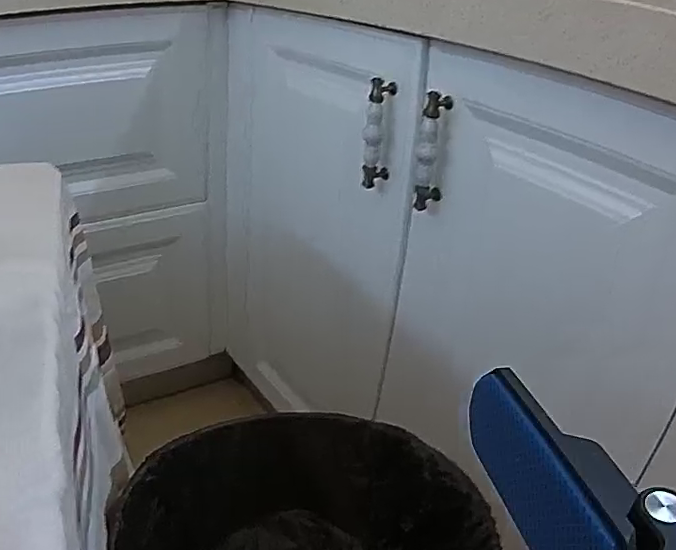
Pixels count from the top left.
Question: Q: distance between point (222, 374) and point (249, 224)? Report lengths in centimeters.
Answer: 35.9 cm

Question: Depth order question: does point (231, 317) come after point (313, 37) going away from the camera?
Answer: yes

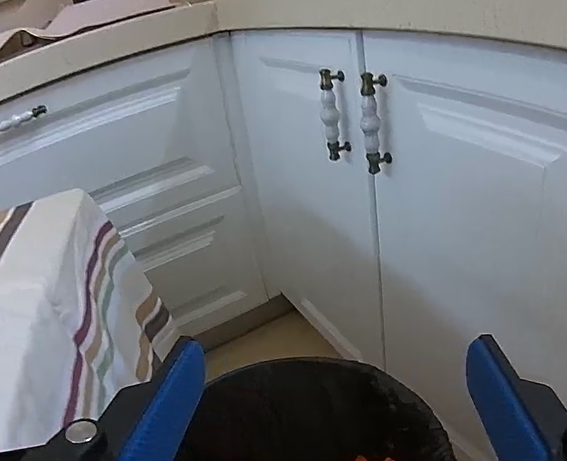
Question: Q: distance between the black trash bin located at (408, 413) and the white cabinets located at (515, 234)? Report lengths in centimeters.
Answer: 19.1 cm

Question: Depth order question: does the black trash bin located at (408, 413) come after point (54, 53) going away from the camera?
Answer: no

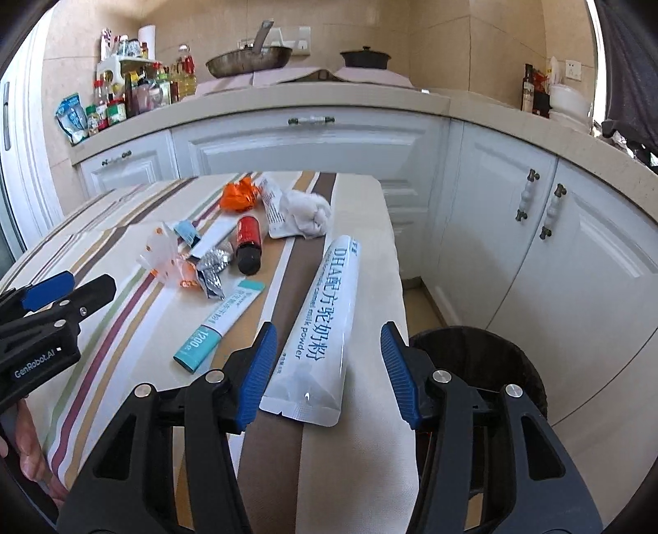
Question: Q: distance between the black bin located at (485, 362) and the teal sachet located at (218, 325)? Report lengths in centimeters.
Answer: 41.2 cm

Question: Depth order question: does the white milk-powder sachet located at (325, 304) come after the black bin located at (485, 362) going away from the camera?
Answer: no

